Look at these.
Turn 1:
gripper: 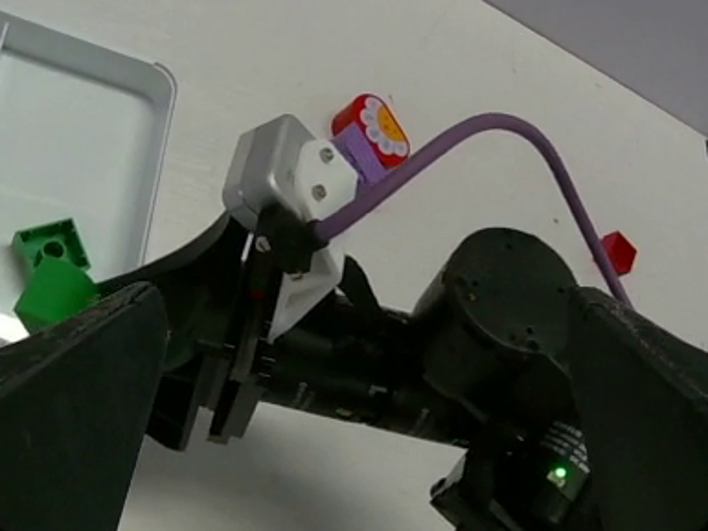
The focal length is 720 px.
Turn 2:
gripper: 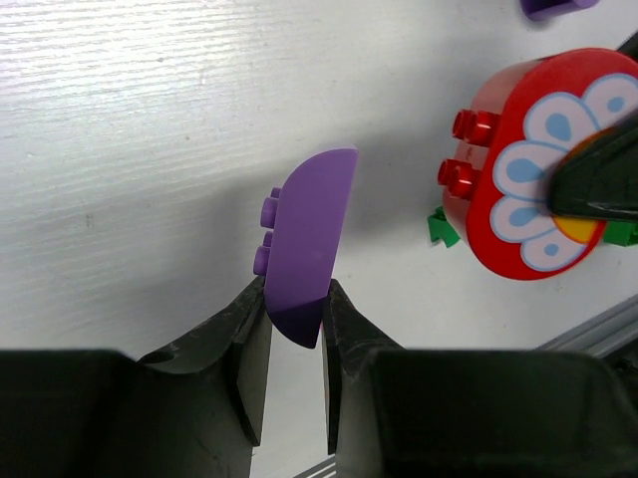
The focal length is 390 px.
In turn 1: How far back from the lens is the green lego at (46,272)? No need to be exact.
The green lego at (46,272) sits 340 mm from the camera.
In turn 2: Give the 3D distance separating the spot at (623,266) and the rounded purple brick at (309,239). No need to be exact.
Straight-line distance, the spot at (623,266) to the rounded purple brick at (309,239): 414 mm.
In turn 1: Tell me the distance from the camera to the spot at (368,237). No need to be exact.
Seen from the camera, the spot at (368,237) lies at a depth of 568 mm.
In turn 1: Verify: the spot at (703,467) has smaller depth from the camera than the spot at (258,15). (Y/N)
Y
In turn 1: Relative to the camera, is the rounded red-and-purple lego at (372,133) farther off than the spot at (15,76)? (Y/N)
Y
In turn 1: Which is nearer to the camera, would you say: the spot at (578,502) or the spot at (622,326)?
For the spot at (578,502) versus the spot at (622,326), closer to the camera is the spot at (622,326).
